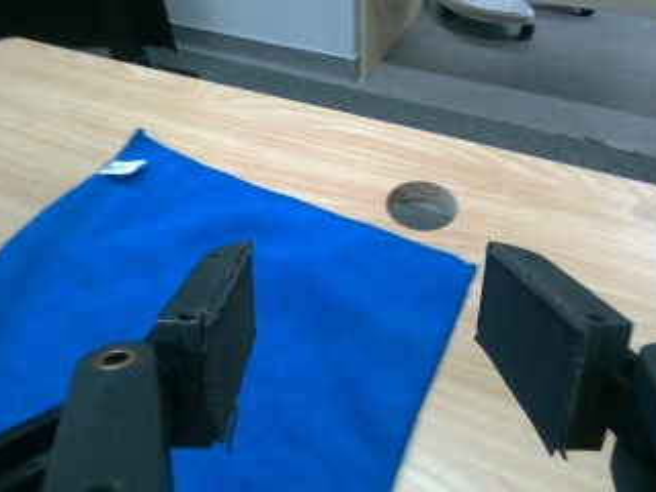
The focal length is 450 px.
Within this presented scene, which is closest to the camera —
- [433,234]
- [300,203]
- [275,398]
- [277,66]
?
[275,398]

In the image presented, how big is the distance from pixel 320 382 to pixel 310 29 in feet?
4.93

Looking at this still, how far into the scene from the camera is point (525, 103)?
138.6 cm

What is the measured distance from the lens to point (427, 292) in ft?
0.88

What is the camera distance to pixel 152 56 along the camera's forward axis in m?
1.74

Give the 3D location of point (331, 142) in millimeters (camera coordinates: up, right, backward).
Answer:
(85, 3, -367)

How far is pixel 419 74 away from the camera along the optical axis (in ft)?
5.02

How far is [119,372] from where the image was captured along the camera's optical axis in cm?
6.3

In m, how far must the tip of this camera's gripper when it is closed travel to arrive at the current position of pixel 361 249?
0.18

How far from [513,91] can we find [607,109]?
0.919 feet

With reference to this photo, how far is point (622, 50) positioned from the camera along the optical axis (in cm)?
156.2

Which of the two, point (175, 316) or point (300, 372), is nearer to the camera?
point (175, 316)

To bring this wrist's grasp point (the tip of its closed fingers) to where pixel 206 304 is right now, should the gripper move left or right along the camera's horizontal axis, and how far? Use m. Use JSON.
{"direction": "left", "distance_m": 0.029}

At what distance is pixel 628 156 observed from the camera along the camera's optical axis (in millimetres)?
1201

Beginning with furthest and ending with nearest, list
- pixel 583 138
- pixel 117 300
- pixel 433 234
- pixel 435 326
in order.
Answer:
pixel 583 138 > pixel 433 234 > pixel 117 300 > pixel 435 326

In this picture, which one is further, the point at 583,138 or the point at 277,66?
the point at 277,66

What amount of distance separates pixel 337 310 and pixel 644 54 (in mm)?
1822

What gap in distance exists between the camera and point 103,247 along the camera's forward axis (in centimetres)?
30.3

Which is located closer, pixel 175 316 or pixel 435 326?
pixel 175 316

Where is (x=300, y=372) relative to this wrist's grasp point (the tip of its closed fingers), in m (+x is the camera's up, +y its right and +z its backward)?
(-0.061, -0.024, -0.125)

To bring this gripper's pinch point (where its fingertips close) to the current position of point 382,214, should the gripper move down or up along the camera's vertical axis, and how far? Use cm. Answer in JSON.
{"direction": "up", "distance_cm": 2.9}

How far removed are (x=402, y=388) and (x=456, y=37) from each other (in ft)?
5.75

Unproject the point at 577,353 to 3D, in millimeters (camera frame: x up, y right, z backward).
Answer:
(-16, 38, -68)

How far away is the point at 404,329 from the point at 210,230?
149 mm

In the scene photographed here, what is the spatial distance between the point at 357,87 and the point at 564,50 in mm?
771

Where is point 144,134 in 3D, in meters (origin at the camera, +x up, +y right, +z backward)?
(0.096, -0.158, -0.383)

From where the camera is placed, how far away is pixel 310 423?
0.719 ft
